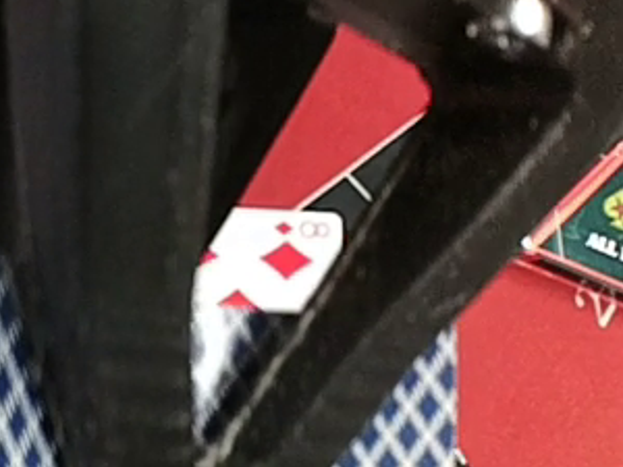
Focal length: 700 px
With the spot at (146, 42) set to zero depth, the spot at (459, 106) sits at 0.031 m.
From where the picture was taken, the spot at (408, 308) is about 0.064 m away.
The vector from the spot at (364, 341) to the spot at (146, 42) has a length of 0.036 m.
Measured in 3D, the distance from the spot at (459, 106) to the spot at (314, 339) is 0.027 m.
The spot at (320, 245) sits 0.197 m from the camera.
